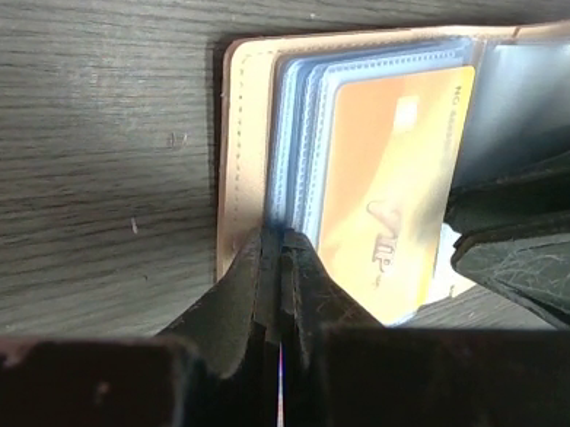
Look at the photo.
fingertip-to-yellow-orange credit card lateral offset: Right: 3.3cm
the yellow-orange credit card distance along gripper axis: 2.7cm
